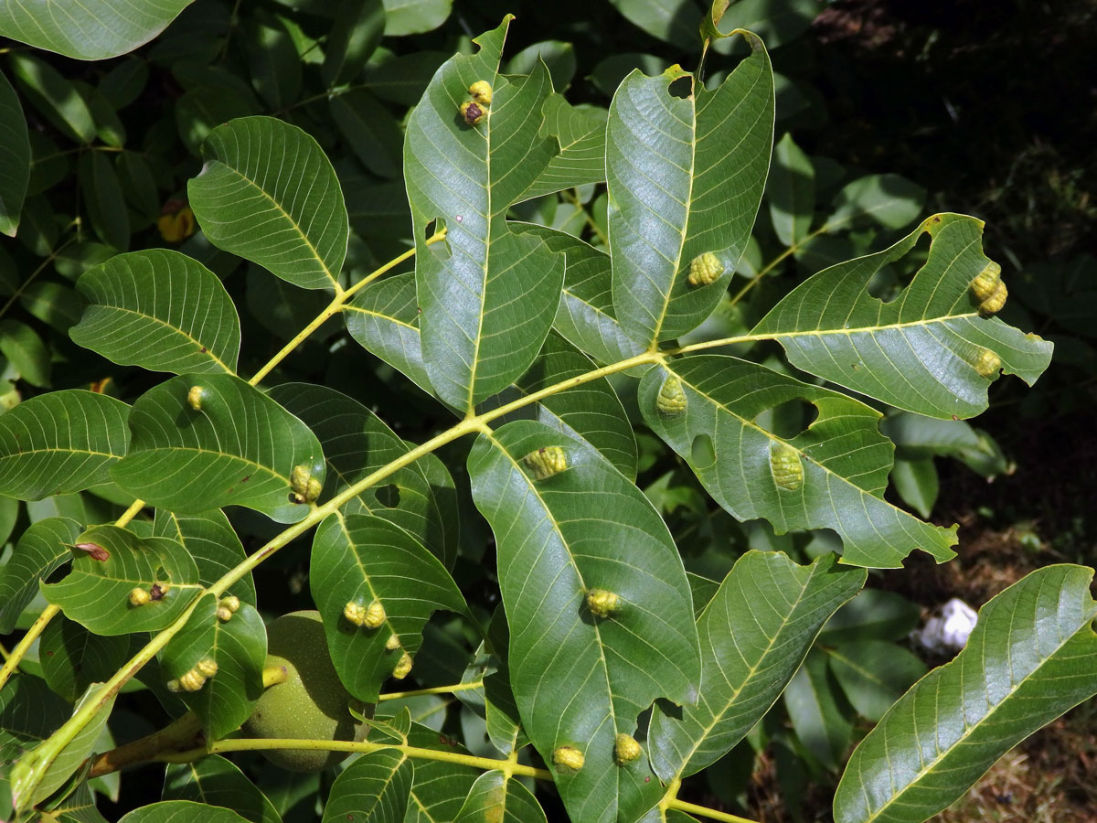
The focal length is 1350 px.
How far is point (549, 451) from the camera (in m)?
0.337
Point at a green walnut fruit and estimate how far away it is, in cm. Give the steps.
Pixel: (303, 696)
Edge pixels: (294, 611), (313, 770)
Span in the image = √((313 − 294)² + (770 − 611)²) = 160 px
Actual span ≈ 4.6 cm
Depth = focal length × actual span ÷ span in the image = 1350 × 4.6 ÷ 160 = 38.8 cm
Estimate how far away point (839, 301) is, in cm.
35.5
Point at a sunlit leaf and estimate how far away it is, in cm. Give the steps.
Pixel: (788, 464)
Edge pixels: (647, 372), (953, 554)
Span in the image = √((953 − 647)² + (554 − 372)²) = 356 px
Actual span ≈ 9.4 cm
Depth = focal length × actual span ÷ span in the image = 1350 × 9.4 ÷ 356 = 35.6 cm
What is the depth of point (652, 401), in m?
0.357
